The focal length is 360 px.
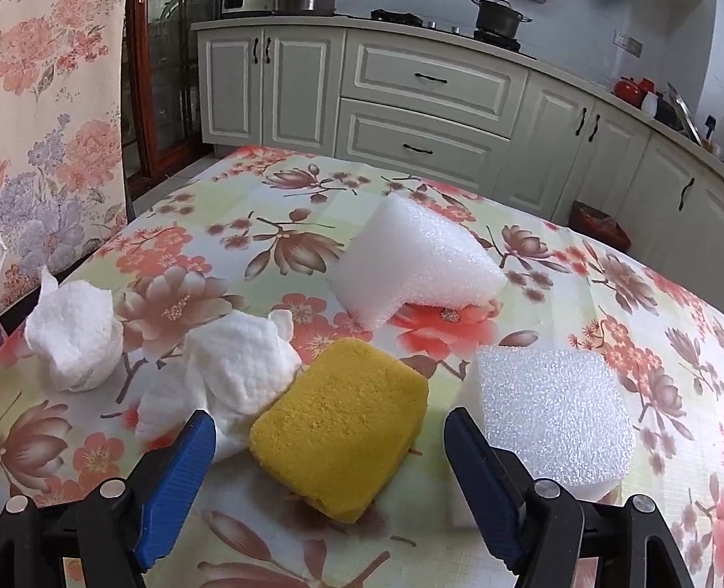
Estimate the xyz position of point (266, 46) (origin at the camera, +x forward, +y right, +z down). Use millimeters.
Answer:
(1317, -392, -1123)

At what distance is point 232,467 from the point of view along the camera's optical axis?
5.23 inches

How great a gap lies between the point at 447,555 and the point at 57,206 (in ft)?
2.034

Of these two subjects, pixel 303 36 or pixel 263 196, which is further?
pixel 303 36

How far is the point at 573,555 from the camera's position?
46mm

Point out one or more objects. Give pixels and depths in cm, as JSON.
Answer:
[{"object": "yellow sponge", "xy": [345, 418], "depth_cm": 12.7}, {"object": "white foam block", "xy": [558, 412], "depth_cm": 11.2}]

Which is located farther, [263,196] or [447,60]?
[447,60]

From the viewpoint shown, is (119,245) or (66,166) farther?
(66,166)

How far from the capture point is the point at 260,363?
0.407 ft

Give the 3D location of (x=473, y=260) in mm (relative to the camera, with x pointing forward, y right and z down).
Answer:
(193, 61, -19)

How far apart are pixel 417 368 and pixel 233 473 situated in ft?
0.342

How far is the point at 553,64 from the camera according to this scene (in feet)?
4.597

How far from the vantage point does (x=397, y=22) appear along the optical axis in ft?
4.051

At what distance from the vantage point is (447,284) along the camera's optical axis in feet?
0.628

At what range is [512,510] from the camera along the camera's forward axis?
0.065 metres

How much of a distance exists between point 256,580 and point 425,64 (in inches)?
61.24

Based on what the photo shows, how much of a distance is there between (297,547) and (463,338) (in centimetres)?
14.3

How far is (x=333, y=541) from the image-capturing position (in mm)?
116
